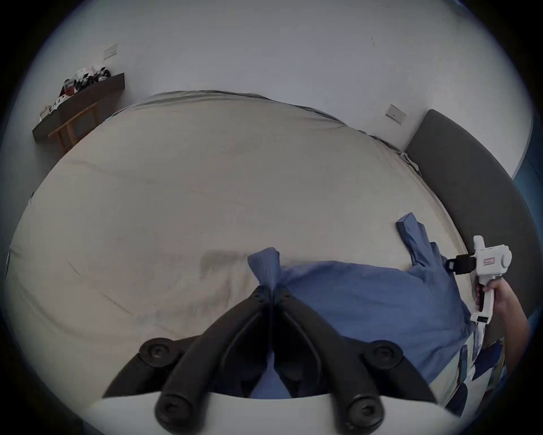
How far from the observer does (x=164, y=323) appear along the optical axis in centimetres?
13.2

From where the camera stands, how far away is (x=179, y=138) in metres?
0.359

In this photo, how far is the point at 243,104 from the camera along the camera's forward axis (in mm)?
645

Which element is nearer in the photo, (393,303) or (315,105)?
(393,303)

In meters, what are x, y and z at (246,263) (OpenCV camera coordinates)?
(-0.034, 0.060, 0.206)

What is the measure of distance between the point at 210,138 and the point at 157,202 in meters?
0.243

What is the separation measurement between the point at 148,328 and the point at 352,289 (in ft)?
0.909

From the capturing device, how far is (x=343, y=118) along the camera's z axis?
880 mm

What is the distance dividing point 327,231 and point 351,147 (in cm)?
51.0

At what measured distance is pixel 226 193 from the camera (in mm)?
273

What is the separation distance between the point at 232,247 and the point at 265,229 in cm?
6.0

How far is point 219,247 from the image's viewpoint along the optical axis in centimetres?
21.1

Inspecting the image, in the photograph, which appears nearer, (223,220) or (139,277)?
(139,277)

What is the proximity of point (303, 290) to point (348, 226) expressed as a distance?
0.167 m

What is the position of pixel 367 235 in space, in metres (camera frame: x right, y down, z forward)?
(0.196, 0.036, 0.290)

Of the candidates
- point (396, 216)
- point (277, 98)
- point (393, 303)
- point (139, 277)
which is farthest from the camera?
point (277, 98)

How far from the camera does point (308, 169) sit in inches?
15.00

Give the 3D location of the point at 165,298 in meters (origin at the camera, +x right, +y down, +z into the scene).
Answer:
(-0.127, 0.096, 0.150)

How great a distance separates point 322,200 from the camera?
0.320 metres

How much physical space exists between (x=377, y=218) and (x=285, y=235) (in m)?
0.250

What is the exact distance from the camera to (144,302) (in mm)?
137

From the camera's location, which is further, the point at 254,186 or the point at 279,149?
the point at 279,149

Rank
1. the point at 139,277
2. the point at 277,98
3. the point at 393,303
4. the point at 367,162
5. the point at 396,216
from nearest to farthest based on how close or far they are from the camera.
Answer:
1. the point at 139,277
2. the point at 393,303
3. the point at 396,216
4. the point at 367,162
5. the point at 277,98
